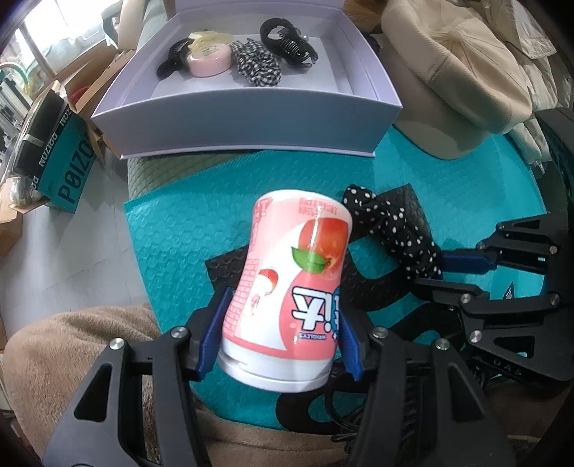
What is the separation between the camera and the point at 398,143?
18.4cm

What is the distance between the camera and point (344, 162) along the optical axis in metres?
0.17

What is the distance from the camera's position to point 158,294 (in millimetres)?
138

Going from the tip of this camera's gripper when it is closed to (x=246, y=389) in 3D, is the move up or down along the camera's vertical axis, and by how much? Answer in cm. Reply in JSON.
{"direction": "down", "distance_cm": 7.6}

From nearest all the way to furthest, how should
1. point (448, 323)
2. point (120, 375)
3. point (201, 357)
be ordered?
point (120, 375)
point (201, 357)
point (448, 323)

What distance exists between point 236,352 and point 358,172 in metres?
0.16

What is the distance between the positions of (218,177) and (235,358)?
0.13 metres

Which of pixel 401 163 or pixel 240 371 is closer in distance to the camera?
pixel 240 371

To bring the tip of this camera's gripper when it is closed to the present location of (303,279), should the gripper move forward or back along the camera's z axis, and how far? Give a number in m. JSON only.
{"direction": "back", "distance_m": 0.047}

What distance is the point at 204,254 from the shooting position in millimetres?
148

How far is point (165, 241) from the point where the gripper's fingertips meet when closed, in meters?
0.09

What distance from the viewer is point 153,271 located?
0.463ft

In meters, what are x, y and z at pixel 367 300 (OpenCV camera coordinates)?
(0.061, 0.048, 0.146)

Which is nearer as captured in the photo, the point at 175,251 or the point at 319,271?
the point at 319,271

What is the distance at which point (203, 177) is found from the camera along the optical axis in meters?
0.16

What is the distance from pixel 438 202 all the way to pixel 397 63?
0.472 feet

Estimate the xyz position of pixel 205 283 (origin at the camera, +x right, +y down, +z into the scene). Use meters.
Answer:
(-0.054, 0.035, 0.144)

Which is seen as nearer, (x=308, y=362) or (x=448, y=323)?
(x=308, y=362)

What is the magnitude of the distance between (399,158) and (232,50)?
20.7cm

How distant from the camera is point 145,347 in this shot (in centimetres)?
6.7

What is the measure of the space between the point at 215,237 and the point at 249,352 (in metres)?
0.09

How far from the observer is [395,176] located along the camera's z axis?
17.4 centimetres

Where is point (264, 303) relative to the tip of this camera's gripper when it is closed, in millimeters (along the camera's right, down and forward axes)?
(-7, -8, -49)

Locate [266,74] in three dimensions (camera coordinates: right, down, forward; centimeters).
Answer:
(-1.6, -15.1, 17.1)

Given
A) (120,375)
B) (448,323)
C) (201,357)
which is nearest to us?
(120,375)

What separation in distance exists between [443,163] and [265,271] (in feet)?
0.73

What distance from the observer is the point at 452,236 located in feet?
0.54
